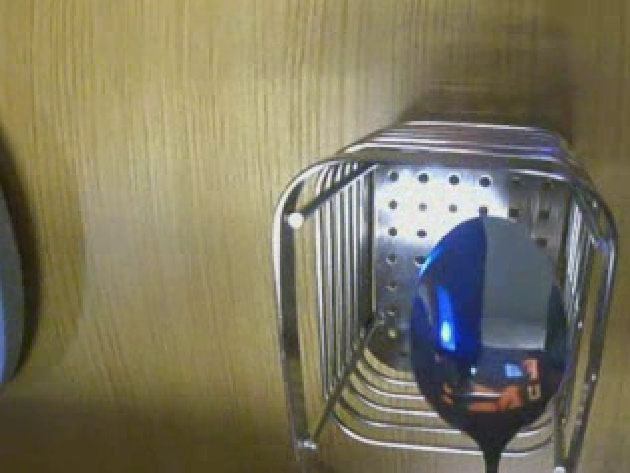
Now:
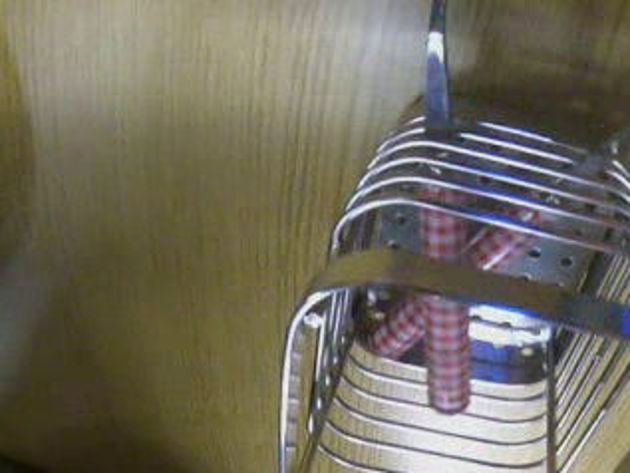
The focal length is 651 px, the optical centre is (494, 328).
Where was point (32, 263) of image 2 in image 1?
[85, 337]
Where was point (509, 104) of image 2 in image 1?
[461, 113]
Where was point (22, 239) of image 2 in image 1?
[75, 314]
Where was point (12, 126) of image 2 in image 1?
[64, 209]
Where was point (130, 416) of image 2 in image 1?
out of view
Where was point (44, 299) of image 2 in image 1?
[97, 373]
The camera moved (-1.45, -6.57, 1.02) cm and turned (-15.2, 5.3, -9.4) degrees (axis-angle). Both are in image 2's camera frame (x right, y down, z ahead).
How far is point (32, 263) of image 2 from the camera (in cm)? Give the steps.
Same point in image 1: (85, 337)
Lens distortion: too large to triangulate
Estimated depth ≈ 23.1 cm
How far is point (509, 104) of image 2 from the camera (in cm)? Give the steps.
Same point in image 1: (461, 113)
Lens distortion: too large to triangulate
Estimated depth ≈ 17.7 cm
